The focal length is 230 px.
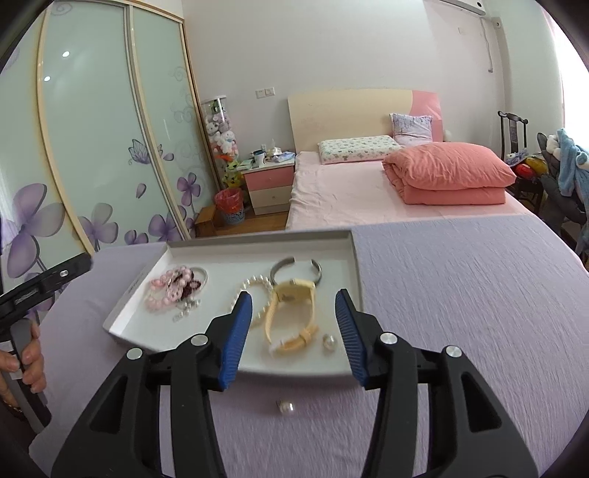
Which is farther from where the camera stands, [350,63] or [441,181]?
[350,63]

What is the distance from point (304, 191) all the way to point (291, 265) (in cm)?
103.6

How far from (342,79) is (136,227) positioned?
204.3cm

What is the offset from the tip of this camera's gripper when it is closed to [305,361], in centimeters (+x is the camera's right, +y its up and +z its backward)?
(1.0, -8.0, -6.4)

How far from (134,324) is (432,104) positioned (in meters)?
2.49

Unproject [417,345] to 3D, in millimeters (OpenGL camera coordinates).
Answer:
(121, -105, -181)

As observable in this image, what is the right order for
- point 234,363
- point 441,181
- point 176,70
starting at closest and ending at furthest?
point 234,363
point 441,181
point 176,70

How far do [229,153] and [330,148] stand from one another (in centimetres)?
92.6

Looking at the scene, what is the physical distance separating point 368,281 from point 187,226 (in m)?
1.72

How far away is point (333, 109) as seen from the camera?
1770mm

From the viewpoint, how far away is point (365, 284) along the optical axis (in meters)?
0.27

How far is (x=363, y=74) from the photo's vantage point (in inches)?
63.36

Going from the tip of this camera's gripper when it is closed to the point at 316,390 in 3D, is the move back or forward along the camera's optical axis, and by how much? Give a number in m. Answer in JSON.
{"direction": "forward", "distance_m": 0.037}

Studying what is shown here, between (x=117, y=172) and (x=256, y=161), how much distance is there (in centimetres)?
119.2

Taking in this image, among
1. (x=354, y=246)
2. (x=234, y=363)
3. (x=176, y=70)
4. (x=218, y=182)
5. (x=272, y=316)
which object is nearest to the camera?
(x=234, y=363)

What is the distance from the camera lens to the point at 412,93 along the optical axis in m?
1.59

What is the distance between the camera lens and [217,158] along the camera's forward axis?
1.97m

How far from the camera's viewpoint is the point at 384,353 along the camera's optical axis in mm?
68

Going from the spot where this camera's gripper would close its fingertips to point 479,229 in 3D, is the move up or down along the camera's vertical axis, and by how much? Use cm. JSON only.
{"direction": "up", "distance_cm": 5.3}

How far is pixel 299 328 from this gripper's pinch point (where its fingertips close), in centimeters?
11.4

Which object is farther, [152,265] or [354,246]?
[152,265]

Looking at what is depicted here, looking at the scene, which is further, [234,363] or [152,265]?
[152,265]

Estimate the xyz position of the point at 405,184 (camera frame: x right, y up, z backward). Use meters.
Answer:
(0.563, 0.273, -1.022)

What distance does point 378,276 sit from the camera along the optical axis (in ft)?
0.89

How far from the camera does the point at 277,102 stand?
5.997 feet

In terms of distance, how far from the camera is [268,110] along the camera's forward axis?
1875 mm

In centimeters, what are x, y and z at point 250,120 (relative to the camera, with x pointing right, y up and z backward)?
(-41.3, 112.9, -193.4)
